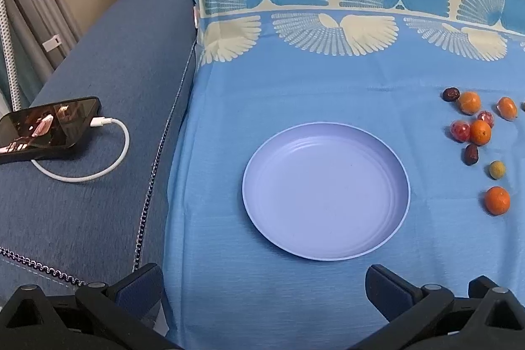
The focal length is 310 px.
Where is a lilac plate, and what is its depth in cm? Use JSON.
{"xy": [259, 205], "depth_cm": 36.5}
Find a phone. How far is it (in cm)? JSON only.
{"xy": [41, 129], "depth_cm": 25.7}
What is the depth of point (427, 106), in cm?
44.3
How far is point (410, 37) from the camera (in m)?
0.55
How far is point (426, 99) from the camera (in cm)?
45.2
